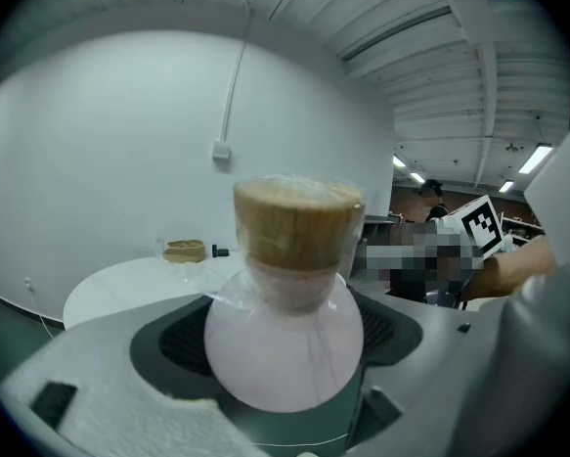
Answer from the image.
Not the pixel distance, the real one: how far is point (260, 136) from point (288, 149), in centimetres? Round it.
21 centimetres
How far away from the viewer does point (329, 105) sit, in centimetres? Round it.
97 centimetres
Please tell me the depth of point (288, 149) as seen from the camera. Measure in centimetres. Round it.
90 centimetres
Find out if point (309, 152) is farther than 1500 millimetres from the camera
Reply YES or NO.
NO
